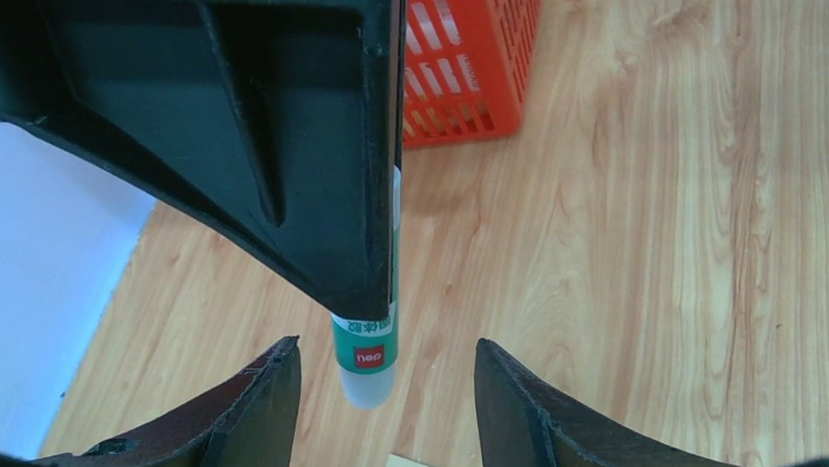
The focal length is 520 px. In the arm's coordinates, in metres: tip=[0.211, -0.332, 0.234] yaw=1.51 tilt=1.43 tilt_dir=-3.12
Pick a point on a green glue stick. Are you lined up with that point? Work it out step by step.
Green glue stick: at (366, 345)
Spot straight below the gripper: (386, 350)
Gap right in the picture ≈ 0.003 m
Gap up in the picture ≈ -0.006 m
Picture right, in the arm's axes = (cos(yaw), sin(yaw)) = (cos(1.51), sin(1.51)) = (0.061, 0.998)
Picture up, in the arm's axes = (-sin(yaw), cos(yaw)) = (-0.998, 0.061)
Move = gap right × picture right + gap up × picture up = 0.003 × (0.061, 0.998) + (-0.006) × (-0.998, 0.061) = (0.006, 0.003) m
Goal = tip + move = (0.211, -0.332) + (0.006, 0.003) = (0.217, -0.329) m
Distance to move = √(0.006² + 0.003²) = 0.007 m
Lined up (within 0.02 m)? 0.007 < 0.02, so yes
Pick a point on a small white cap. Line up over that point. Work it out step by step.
Small white cap: at (366, 386)
Spot straight below the gripper: (386, 350)
Gap right in the picture ≈ -0.009 m
Gap up in the picture ≈ -0.009 m
Picture right, in the arm's axes = (cos(yaw), sin(yaw)) = (cos(1.51), sin(1.51)) = (0.061, 0.998)
Picture up, in the arm's axes = (-sin(yaw), cos(yaw)) = (-0.998, 0.061)
Move = gap right × picture right + gap up × picture up = -0.009 × (0.061, 0.998) + (-0.009) × (-0.998, 0.061) = (0.008, -0.010) m
Goal = tip + move = (0.211, -0.332) + (0.008, -0.010) = (0.219, -0.342) m
Distance to move = √(0.008² + (-0.010)²) = 0.013 m
Lined up already (within 0.02 m)? 0.013 < 0.02, so yes
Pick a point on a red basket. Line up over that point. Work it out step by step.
Red basket: at (472, 36)
Spot straight below the gripper: (386, 350)
Gap right in the picture ≈ 0.011 m
Gap up in the picture ≈ 0.258 m
Picture right, in the arm's axes = (cos(yaw), sin(yaw)) = (cos(1.51), sin(1.51)) = (0.061, 0.998)
Picture up, in the arm's axes = (-sin(yaw), cos(yaw)) = (-0.998, 0.061)
Move = gap right × picture right + gap up × picture up = 0.011 × (0.061, 0.998) + 0.258 × (-0.998, 0.061) = (-0.257, 0.027) m
Goal = tip + move = (0.211, -0.332) + (-0.257, 0.027) = (-0.046, -0.305) m
Distance to move = √((-0.257)² + 0.027²) = 0.258 m
Lined up already (within 0.02 m)? 0.258 ≥ 0.02, so no
